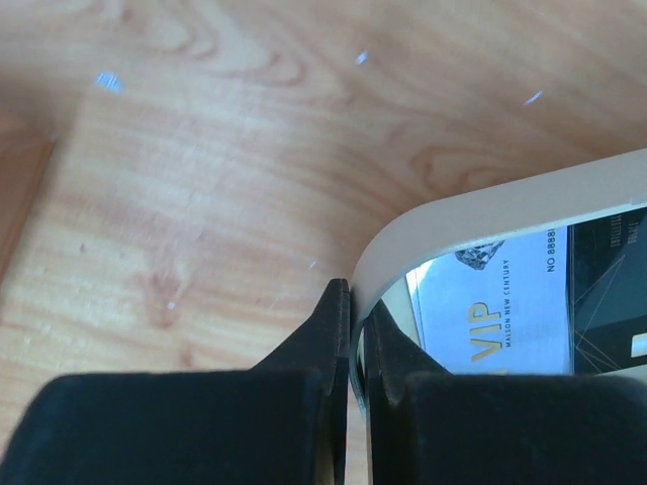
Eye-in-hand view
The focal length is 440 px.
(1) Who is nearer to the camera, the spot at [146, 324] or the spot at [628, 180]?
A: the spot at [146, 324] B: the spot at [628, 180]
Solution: B
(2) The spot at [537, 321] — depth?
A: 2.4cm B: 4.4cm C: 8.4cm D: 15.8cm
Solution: D
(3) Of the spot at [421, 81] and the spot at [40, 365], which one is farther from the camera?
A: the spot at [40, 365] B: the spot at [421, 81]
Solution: A
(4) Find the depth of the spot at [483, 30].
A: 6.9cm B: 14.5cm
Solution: B
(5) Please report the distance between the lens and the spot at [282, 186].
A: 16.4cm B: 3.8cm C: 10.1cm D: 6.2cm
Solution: A
